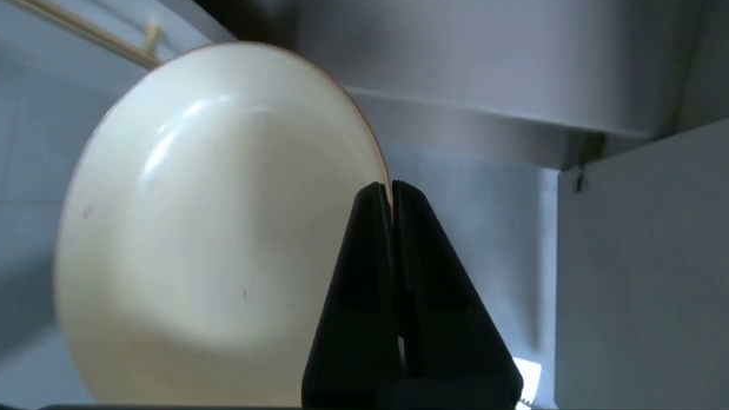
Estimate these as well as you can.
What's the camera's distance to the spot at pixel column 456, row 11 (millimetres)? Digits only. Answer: 421
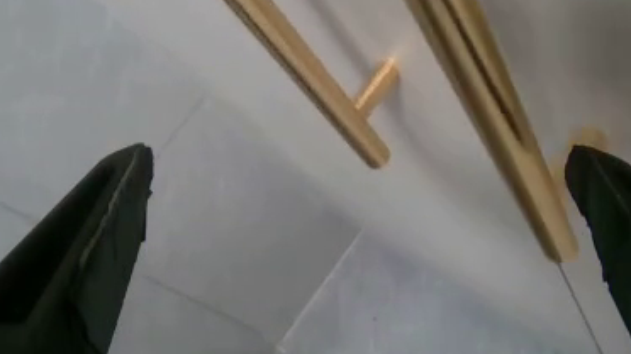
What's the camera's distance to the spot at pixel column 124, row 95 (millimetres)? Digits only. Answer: 552
